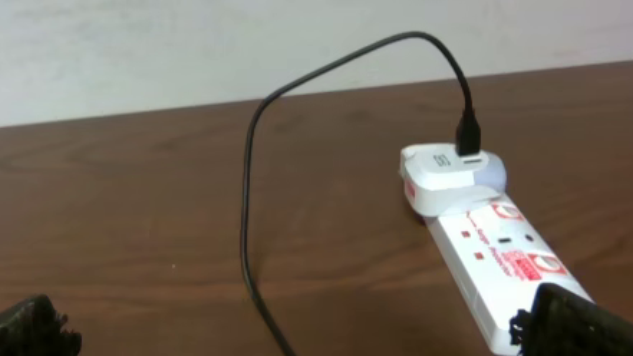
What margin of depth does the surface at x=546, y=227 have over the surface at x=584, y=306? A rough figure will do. 281 millimeters
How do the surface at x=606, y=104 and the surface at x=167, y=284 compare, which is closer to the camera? the surface at x=167, y=284
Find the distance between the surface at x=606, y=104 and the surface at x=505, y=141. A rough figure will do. 149 millimeters
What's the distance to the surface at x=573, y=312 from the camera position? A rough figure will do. 87 millimeters
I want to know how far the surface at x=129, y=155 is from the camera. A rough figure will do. 502 millimeters
